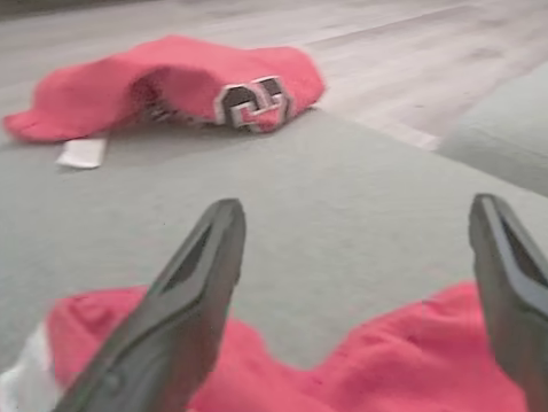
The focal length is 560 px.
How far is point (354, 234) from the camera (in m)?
0.33
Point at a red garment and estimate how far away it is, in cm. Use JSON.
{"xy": [193, 79], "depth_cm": 41.5}
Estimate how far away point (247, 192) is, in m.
0.36
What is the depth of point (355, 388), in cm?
20.6
